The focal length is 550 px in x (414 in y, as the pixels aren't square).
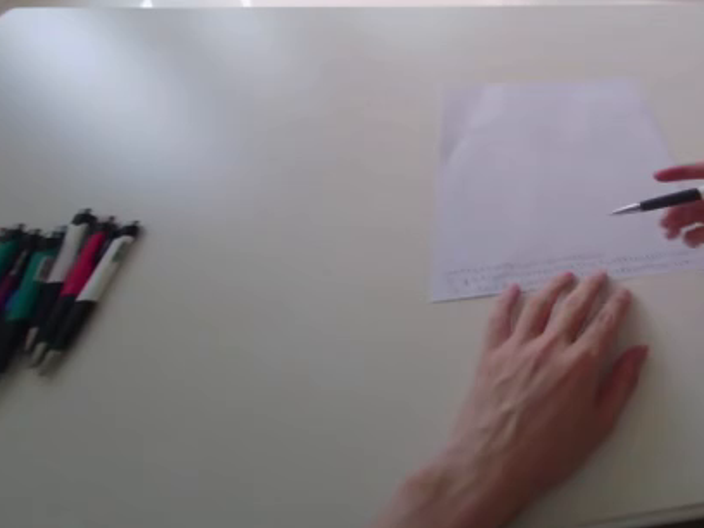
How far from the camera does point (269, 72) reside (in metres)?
1.987

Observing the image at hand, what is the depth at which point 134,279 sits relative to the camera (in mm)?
1496

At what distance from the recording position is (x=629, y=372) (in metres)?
0.345

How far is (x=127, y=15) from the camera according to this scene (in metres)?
2.089

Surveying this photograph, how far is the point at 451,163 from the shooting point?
0.486 m

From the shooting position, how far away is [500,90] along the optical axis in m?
0.531
